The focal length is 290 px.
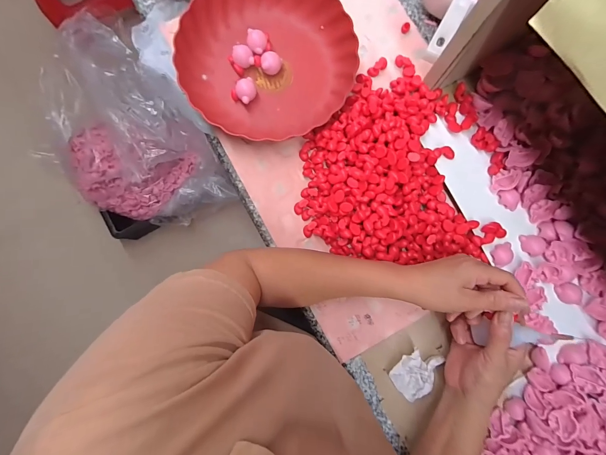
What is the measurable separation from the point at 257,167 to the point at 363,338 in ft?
0.921

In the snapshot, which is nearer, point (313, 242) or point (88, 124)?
point (313, 242)

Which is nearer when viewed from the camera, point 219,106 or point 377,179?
point 377,179

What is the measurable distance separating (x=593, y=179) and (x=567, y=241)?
0.091 metres

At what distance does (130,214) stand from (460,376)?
1.021 meters

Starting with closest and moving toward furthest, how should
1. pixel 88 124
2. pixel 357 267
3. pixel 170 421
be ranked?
pixel 170 421, pixel 357 267, pixel 88 124

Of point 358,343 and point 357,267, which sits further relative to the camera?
point 358,343

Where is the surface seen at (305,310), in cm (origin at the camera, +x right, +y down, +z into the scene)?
(0.4, 11.7, 41.1)

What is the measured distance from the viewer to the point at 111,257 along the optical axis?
4.259 feet

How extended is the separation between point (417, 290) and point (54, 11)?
145.5 cm

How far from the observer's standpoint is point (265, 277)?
358 mm

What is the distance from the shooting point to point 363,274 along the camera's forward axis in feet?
1.176

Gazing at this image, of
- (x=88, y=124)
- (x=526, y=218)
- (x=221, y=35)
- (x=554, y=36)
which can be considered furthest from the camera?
(x=88, y=124)

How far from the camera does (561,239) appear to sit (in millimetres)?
383

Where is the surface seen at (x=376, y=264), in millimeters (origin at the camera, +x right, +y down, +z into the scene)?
(89, 45, 353)

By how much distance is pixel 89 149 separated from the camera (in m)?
0.945

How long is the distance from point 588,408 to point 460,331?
0.665 feet

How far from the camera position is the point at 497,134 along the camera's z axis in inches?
15.42

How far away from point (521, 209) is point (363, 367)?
306 millimetres

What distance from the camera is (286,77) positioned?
1.436ft

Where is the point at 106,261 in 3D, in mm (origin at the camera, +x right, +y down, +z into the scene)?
(-871, 150, 1299)

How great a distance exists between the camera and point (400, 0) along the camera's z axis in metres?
0.457

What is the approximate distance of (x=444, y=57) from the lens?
365mm
